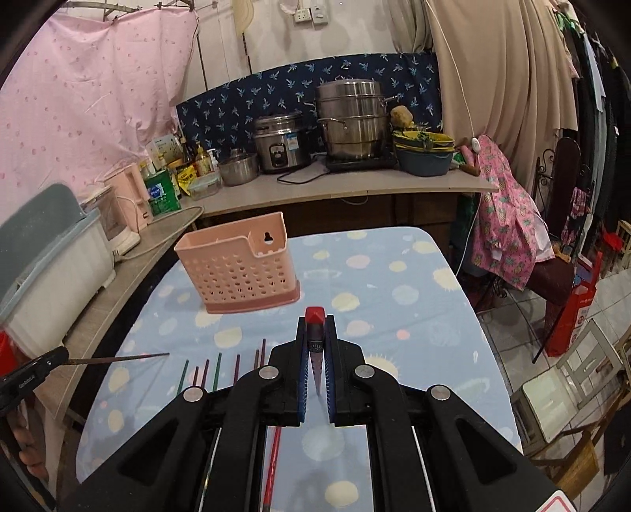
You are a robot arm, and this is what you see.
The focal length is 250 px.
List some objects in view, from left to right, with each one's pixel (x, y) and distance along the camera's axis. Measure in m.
- pink plastic basket: [245, 265], 0.371 m
- silver rice cooker: [281, 145], 0.931 m
- stainless steel steamer pot: [353, 117], 0.764 m
- yellow plastic basket: [408, 139], 0.718 m
- pink floral garment: [504, 245], 0.750 m

